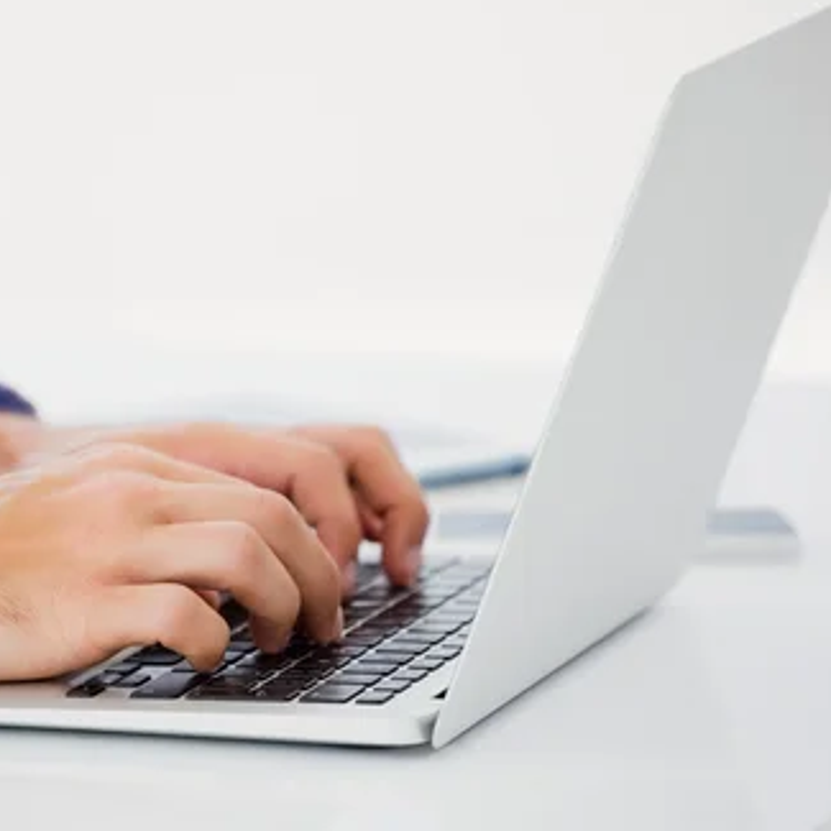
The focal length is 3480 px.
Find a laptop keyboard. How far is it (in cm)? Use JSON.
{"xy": [313, 668], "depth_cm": 113.2}
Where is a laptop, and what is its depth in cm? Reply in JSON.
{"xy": [586, 453], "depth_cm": 108.1}
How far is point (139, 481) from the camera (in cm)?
117.0
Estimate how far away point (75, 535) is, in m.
1.151
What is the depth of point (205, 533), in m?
1.138
